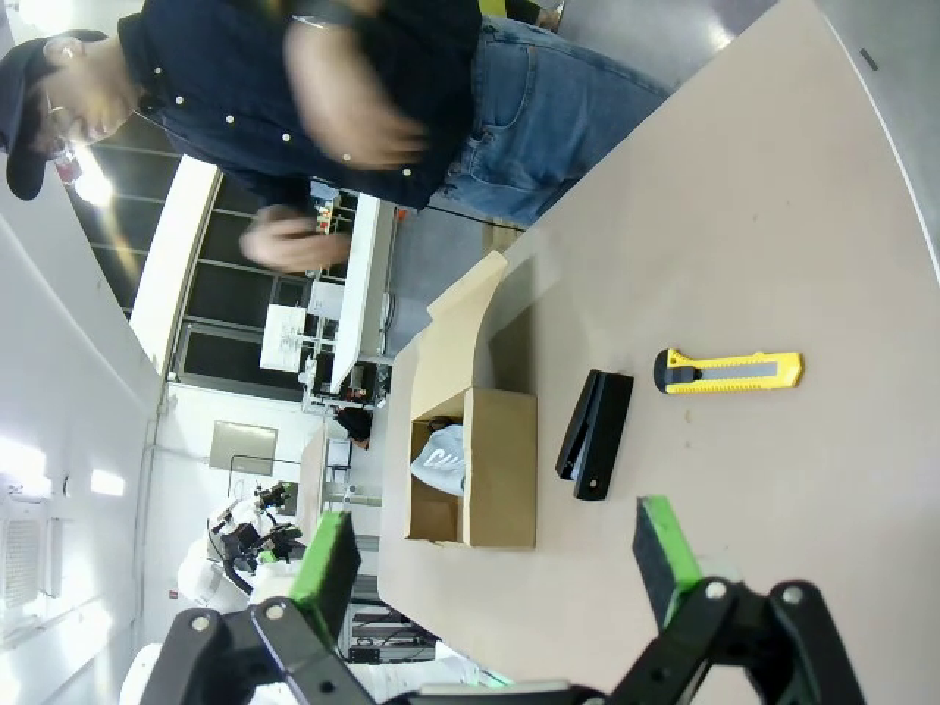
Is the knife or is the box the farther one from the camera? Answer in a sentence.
In terms of distance to the camera, between the knife and the box the larger belongs to the box.

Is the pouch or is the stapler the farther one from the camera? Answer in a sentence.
In terms of distance to the camera, between the pouch and the stapler the larger belongs to the pouch.

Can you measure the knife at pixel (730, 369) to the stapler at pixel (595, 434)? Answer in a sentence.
The knife and the stapler are 14.6 cm apart.

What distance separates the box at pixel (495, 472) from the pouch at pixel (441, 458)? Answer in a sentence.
Measured point to point, the box and the pouch are 15.7 cm apart.

